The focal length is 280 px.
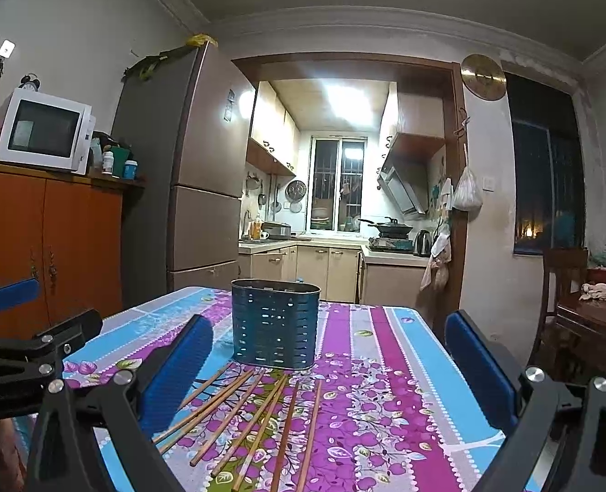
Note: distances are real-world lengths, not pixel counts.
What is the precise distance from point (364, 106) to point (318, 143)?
115.5cm

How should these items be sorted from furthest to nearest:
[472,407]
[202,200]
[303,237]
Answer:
[303,237]
[202,200]
[472,407]

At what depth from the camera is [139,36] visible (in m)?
1.12

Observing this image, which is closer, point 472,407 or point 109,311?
point 472,407

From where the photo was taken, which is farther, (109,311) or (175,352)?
(109,311)

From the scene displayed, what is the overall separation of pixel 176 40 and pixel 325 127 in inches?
96.67

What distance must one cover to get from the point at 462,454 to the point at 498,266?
1.55 m

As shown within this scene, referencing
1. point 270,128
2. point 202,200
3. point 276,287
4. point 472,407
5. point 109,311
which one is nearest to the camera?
point 472,407

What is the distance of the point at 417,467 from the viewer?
0.21 m

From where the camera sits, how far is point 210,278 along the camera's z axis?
4.274 feet

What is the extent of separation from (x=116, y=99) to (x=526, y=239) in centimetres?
263.5

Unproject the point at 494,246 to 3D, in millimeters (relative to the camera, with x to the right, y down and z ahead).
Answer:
(1141, 12, 1400)

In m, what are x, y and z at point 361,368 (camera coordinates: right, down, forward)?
(0.100, 0.219, 0.458)

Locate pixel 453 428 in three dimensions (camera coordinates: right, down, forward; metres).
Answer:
(0.187, 0.240, 0.268)

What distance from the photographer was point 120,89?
3.821 feet

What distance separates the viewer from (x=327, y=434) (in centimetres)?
28.5

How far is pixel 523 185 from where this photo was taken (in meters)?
1.39

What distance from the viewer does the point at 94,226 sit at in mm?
871

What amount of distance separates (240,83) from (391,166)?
1667 millimetres

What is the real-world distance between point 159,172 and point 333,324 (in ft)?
3.07

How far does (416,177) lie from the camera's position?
2.32 metres

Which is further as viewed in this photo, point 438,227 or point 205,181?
point 438,227

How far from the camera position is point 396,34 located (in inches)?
56.28
